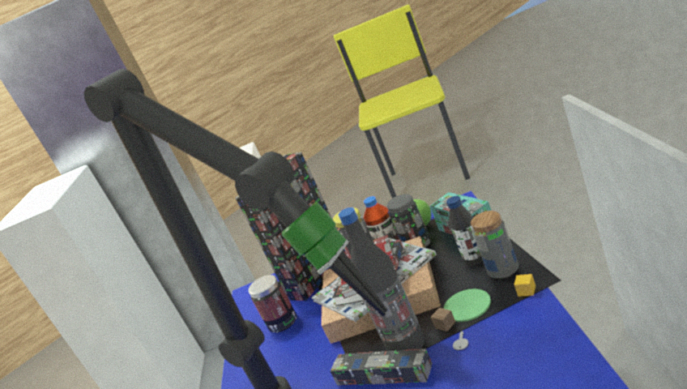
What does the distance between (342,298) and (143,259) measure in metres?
1.421

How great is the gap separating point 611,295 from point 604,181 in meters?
0.653

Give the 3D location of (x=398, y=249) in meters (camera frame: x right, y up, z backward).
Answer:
(0.120, -0.119, -1.365)

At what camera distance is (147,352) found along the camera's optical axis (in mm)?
2178

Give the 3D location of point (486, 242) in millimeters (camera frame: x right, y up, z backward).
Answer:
(277, -93, -1219)

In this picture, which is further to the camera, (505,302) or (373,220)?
(373,220)

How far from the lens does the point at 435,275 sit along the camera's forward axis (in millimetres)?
1357

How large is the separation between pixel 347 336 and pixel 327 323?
52 millimetres

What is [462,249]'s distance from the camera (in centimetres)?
132.5

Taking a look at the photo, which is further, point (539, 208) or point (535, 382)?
point (539, 208)

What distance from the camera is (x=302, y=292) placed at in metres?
1.472

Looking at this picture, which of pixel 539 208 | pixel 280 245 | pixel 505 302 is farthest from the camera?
pixel 539 208

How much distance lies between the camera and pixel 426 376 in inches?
42.88

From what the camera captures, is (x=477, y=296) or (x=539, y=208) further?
(x=539, y=208)

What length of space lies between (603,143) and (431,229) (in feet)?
1.453

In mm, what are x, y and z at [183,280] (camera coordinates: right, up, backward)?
(-653, -352, -2567)

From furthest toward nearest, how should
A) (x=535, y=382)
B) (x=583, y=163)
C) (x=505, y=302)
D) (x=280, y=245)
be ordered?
1. (x=583, y=163)
2. (x=280, y=245)
3. (x=505, y=302)
4. (x=535, y=382)

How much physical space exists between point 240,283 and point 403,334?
155.6 cm

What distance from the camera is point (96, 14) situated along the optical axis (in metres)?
2.160

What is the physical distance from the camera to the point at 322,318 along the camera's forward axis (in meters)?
1.294

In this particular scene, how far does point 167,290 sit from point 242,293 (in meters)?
1.052

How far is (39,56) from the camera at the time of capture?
2.190 meters

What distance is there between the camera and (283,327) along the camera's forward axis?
1396mm
